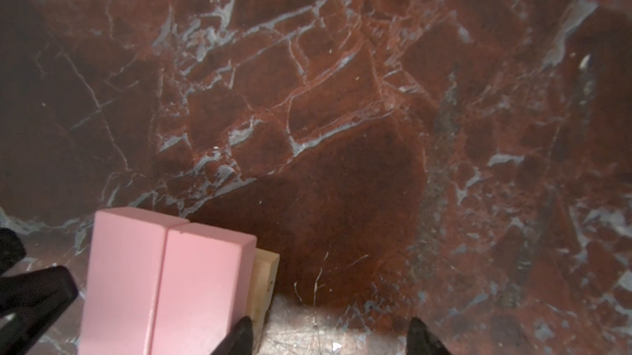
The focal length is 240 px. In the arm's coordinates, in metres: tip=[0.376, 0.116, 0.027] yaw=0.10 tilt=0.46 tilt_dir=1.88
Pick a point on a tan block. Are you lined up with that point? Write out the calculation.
Tan block: at (267, 260)
Spot straight below the gripper: (328, 305)
Offset right in the picture ≈ -0.026 m
Offset up in the picture ≈ 0.023 m
Picture right, in the arm's axes = (cos(yaw), sin(yaw)) = (cos(0.10), sin(0.10)) = (0.995, 0.100)
Picture up, in the arm's axes = (-sin(yaw), cos(yaw)) = (-0.100, 0.995)
Move = offset right × picture right + offset up × picture up = -0.026 × (0.995, 0.100) + 0.023 × (-0.100, 0.995) = (-0.028, 0.020) m
Target = tip + move = (0.376, 0.116) + (-0.028, 0.020) = (0.348, 0.136) m
Length of the move = √((-0.028)² + 0.020²) = 0.034 m
Lined up (within 0.02 m)? 0.034 ≥ 0.02, so no
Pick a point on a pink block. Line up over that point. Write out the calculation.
Pink block: at (208, 259)
Spot straight below the gripper: (328, 305)
Offset right in the picture ≈ -0.041 m
Offset up in the picture ≈ 0.028 m
Picture right, in the arm's axes = (cos(yaw), sin(yaw)) = (cos(0.10), sin(0.10)) = (0.995, 0.100)
Picture up, in the arm's axes = (-sin(yaw), cos(yaw)) = (-0.100, 0.995)
Move = offset right × picture right + offset up × picture up = -0.041 × (0.995, 0.100) + 0.028 × (-0.100, 0.995) = (-0.044, 0.024) m
Target = tip + move = (0.376, 0.116) + (-0.044, 0.024) = (0.332, 0.140) m
Length of the move = √((-0.044)² + 0.024²) = 0.050 m
Already lined up (within 0.02 m)? 0.050 ≥ 0.02, so no
